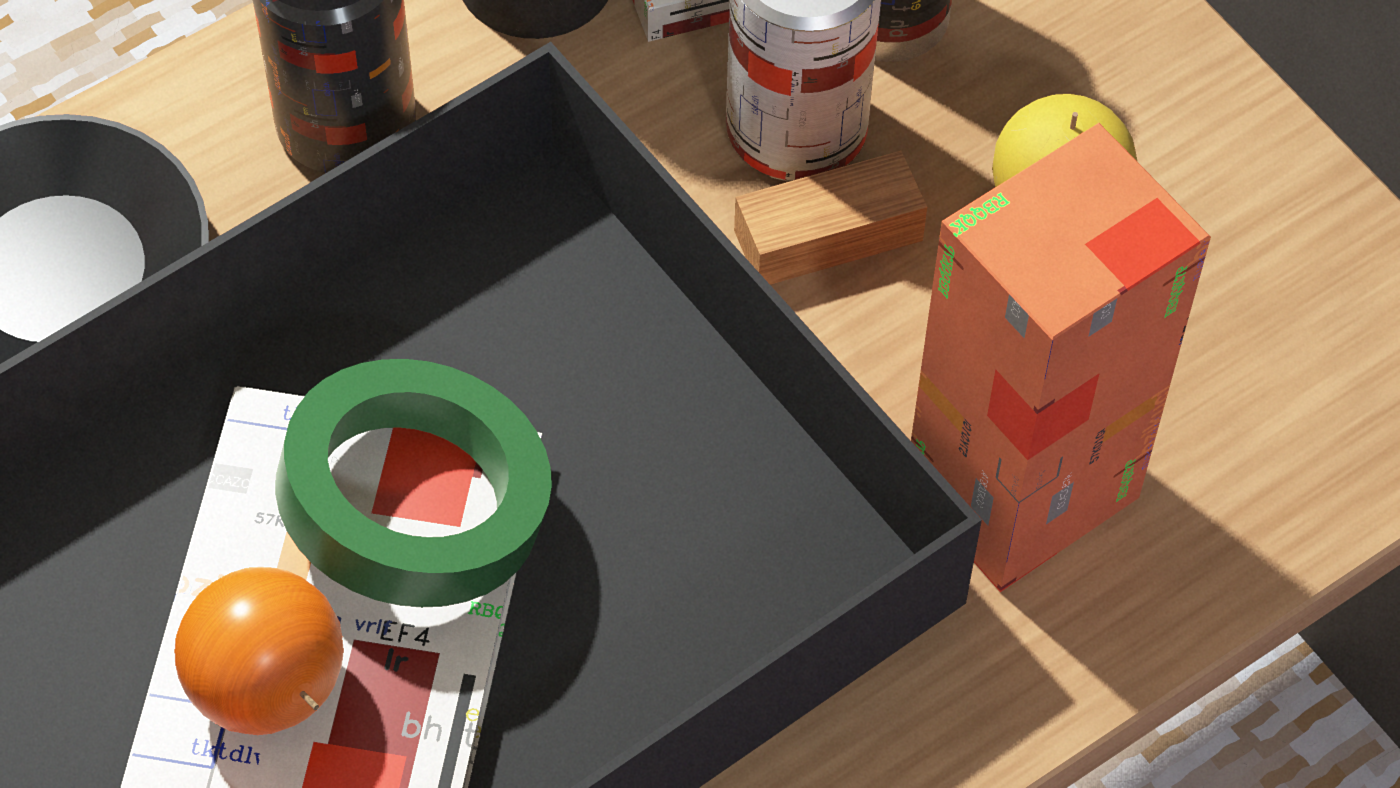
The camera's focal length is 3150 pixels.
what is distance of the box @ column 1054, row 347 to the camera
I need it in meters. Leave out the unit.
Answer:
1.17
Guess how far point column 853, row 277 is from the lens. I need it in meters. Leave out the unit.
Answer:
1.43
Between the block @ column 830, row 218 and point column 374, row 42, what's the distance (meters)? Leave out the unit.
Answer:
0.22
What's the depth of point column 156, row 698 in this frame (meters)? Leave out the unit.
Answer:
1.29
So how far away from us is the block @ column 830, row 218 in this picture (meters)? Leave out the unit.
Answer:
1.41
